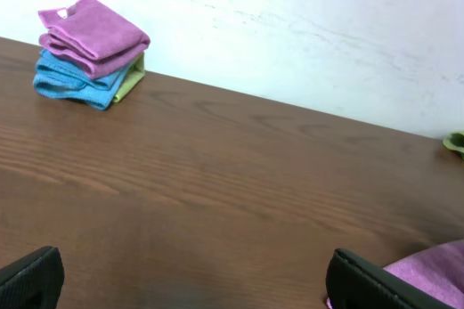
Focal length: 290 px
To get the tool pointing straight at the cloth at pixel x=93, y=38, which way do I go and by how much?
14.4 cm to the left, then 4.8 cm up.
how far is the cloth at pixel x=93, y=38 in front of gripper along the direction its pointing
37.6 cm.
